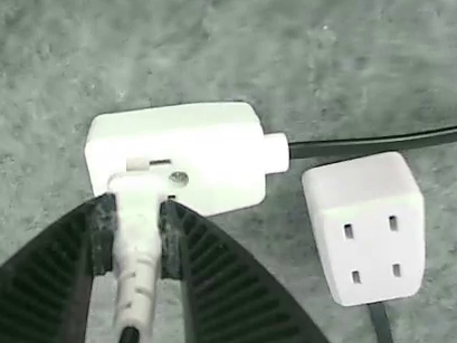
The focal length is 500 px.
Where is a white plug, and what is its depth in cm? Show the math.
Location: (367, 206)
Edge pixels: (317, 241), (424, 218)
Size in pixels = √((424 − 317)² + (241 − 218)²) = 109 px
Physical size ≈ 3.1 cm
Distance from the camera = focal length × physical size ÷ size in pixels = 500 × 3.1 ÷ 109 = 14.2 cm
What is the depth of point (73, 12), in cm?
14.1
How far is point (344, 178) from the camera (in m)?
0.148
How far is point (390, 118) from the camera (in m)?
0.156
